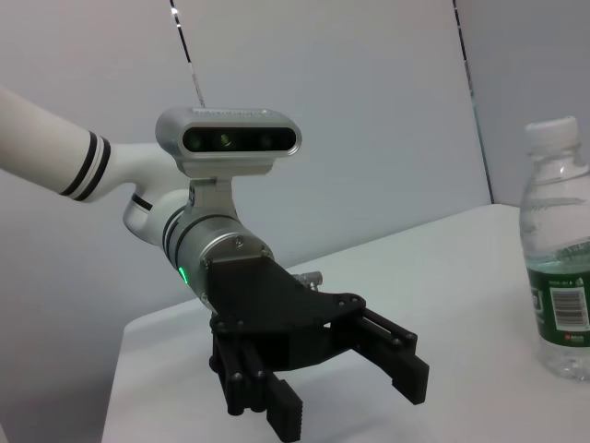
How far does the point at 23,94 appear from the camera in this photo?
0.75 meters

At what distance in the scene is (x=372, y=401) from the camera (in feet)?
1.42

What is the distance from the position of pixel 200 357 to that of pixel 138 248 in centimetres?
26.2

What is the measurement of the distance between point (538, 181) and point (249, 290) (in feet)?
0.67

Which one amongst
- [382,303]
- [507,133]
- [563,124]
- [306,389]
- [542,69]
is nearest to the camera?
[563,124]

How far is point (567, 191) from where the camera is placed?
0.36 m

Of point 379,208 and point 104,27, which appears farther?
point 379,208

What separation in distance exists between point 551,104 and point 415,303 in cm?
31.8

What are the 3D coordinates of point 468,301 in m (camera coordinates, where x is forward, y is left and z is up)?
(0.566, -0.169, -0.079)

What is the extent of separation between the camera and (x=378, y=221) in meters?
0.88

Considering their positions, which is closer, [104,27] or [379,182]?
[104,27]

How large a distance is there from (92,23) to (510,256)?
60.9 centimetres

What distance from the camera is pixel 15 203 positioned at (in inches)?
30.05

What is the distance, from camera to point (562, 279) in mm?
367

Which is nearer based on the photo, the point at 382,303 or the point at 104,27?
the point at 382,303

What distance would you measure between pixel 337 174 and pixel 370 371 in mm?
423

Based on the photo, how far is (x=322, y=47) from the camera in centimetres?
81.1

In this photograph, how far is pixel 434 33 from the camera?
83.8cm

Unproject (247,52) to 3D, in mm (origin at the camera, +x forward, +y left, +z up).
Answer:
(793, 76, 241)

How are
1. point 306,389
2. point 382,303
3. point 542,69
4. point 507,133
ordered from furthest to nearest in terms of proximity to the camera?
1. point 507,133
2. point 542,69
3. point 382,303
4. point 306,389

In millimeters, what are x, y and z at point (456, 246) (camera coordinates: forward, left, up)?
(745, -207, -32)

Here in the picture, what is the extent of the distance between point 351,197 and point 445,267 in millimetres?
226

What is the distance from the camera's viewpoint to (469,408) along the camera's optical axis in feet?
1.29
